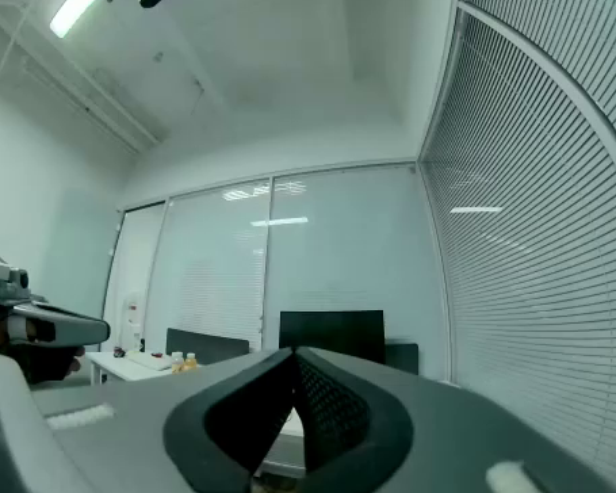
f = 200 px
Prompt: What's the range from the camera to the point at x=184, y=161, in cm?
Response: Close to 218.4 centimeters.

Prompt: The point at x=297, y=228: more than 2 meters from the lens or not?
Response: No

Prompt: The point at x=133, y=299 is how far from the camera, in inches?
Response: The camera is 71.4 inches from the point at x=133, y=299.

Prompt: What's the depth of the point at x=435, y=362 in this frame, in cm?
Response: Somewhere near 114.6 centimeters.

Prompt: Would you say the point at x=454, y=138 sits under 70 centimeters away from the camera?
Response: No

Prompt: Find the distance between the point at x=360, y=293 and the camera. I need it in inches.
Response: Estimated at 54.9 inches.

